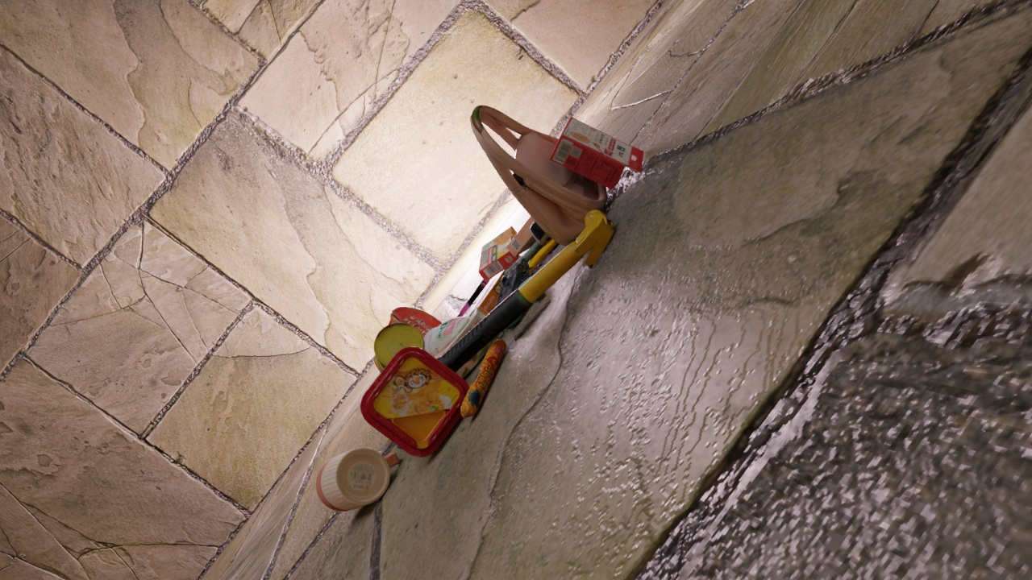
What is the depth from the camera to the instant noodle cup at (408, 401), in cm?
97.5
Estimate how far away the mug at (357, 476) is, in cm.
106.6
